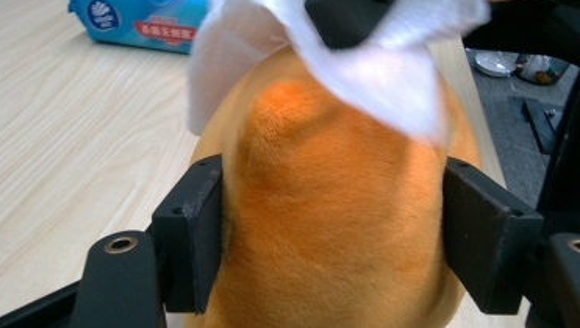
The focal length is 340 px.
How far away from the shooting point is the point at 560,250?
62 millimetres

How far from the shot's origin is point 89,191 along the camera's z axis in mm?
211

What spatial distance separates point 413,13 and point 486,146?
0.172m

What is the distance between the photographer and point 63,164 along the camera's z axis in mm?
226

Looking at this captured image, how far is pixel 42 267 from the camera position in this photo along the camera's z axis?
0.177 metres

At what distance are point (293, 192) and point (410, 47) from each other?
0.161 ft

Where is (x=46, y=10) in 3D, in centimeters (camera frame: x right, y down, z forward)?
(-28.3, -17.9, 39.3)

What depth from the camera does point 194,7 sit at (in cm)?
28.2

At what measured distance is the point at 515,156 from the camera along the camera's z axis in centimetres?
111.8

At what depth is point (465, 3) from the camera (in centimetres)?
9.8

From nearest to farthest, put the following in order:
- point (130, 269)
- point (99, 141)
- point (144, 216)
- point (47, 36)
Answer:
point (130, 269) → point (144, 216) → point (99, 141) → point (47, 36)

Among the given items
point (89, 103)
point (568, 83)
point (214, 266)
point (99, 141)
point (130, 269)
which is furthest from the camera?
point (568, 83)

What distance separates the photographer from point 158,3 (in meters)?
0.289

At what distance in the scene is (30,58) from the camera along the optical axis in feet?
1.046

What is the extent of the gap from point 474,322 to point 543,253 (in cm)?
10.9

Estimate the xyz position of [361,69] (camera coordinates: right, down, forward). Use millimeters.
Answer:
(18, -23, 83)

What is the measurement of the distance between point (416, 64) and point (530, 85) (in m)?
1.670

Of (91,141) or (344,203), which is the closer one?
(344,203)

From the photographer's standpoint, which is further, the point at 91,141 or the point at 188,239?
the point at 91,141

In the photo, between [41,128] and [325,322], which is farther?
[41,128]

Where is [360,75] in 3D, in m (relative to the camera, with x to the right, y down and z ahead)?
(0.017, -0.022, 0.082)

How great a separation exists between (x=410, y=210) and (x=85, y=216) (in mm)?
189
